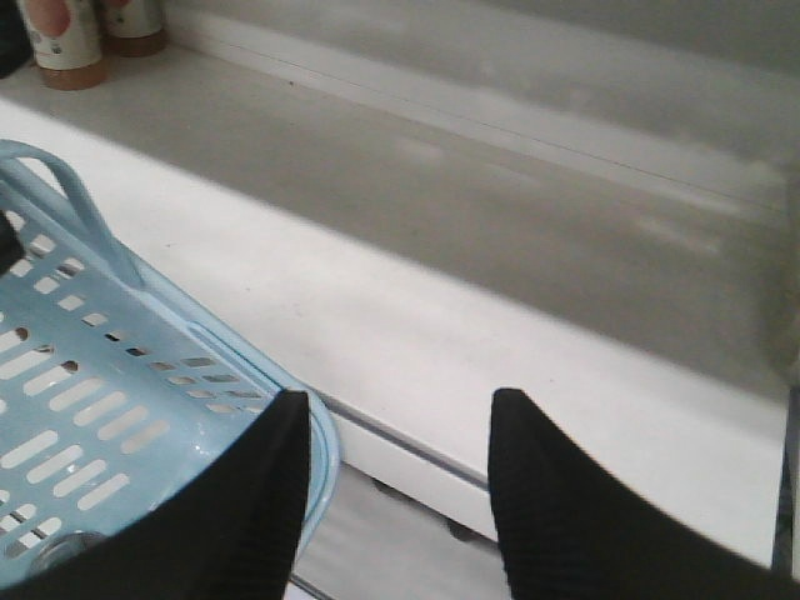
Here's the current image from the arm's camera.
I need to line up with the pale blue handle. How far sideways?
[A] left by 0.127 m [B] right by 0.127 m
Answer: [A] left by 0.127 m
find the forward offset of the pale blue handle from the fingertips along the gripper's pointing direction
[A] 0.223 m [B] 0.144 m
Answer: [B] 0.144 m
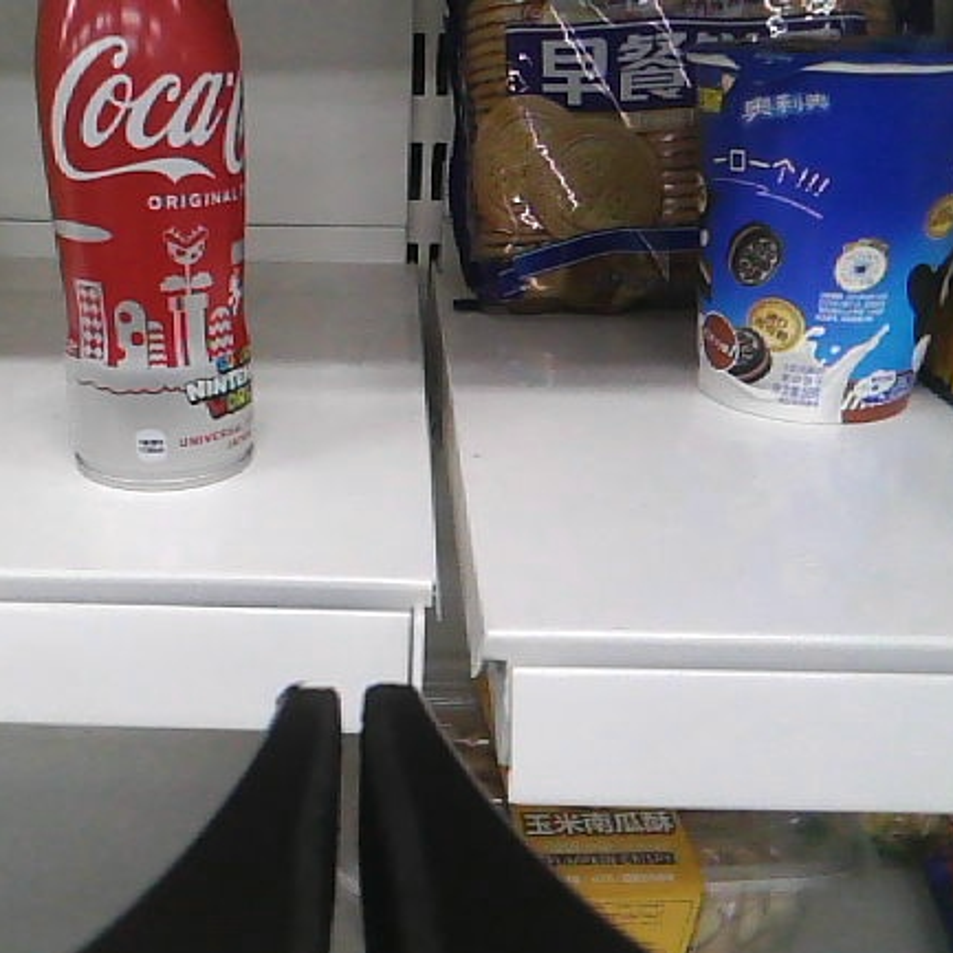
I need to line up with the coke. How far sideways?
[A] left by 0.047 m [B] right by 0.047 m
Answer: [A] left by 0.047 m
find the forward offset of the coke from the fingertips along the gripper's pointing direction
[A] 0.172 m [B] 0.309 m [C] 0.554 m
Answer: [A] 0.172 m
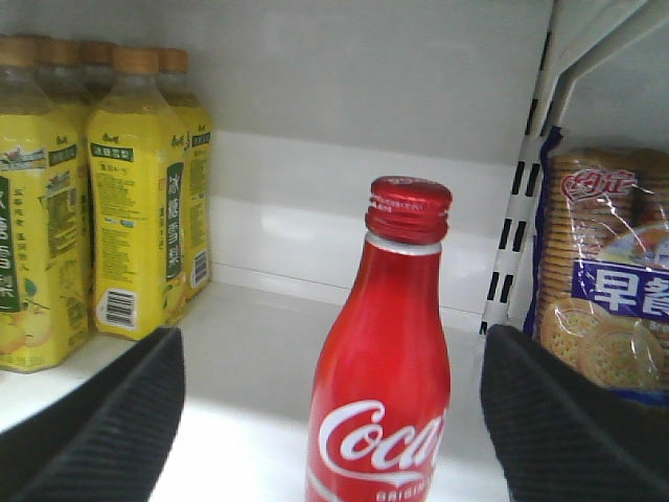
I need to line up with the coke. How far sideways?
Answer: Right by 0.016 m.
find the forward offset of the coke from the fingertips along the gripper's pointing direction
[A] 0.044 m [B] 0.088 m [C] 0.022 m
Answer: [A] 0.044 m
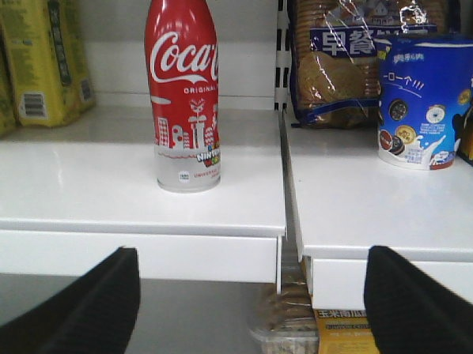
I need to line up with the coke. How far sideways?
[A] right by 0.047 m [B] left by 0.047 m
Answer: [B] left by 0.047 m
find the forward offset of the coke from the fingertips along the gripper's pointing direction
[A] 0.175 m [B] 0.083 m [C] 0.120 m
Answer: [A] 0.175 m
